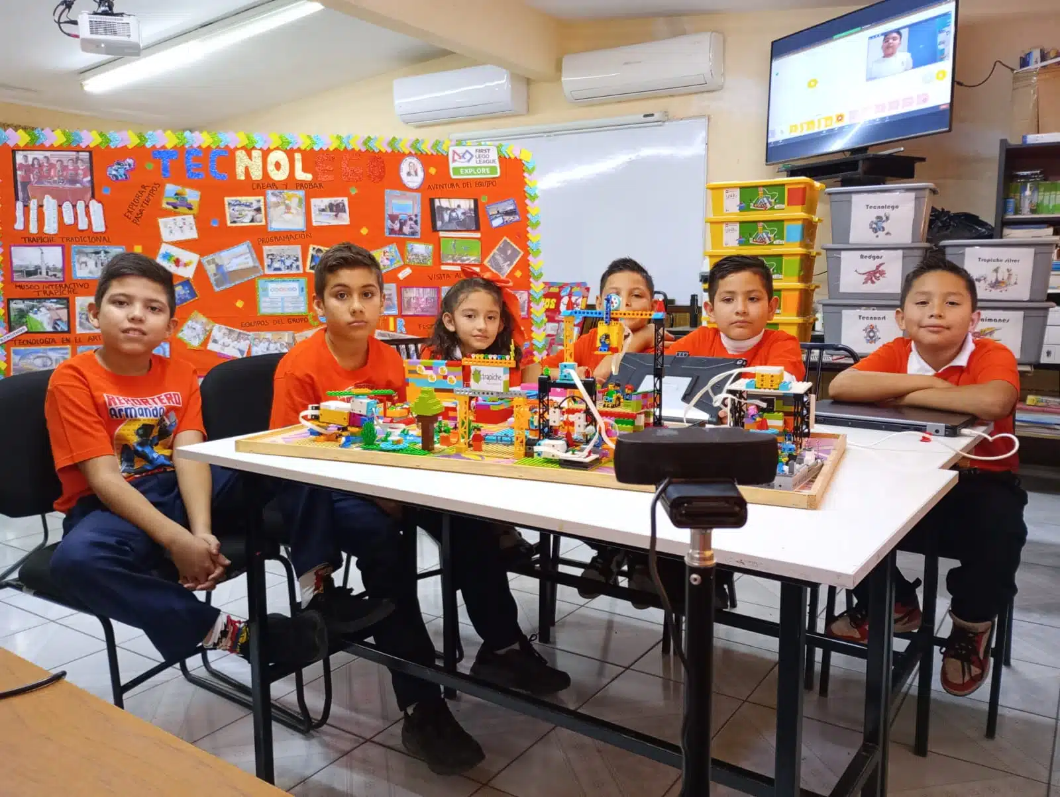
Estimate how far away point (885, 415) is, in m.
1.716
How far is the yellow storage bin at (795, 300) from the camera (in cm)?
374.0
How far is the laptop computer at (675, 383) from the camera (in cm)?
160.4
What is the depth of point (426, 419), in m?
1.496
